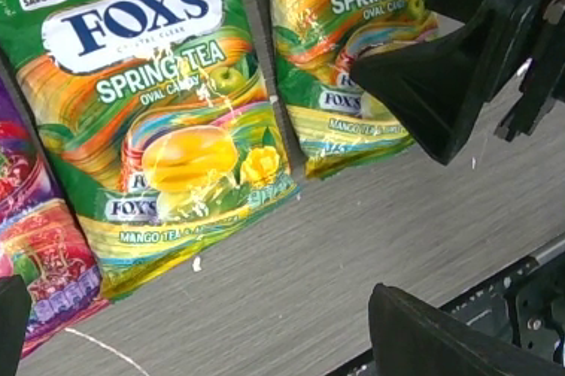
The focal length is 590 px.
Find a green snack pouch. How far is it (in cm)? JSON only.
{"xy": [122, 32], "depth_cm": 28.0}
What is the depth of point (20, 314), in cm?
14.5
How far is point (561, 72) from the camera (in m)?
0.255
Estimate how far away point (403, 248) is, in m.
0.419
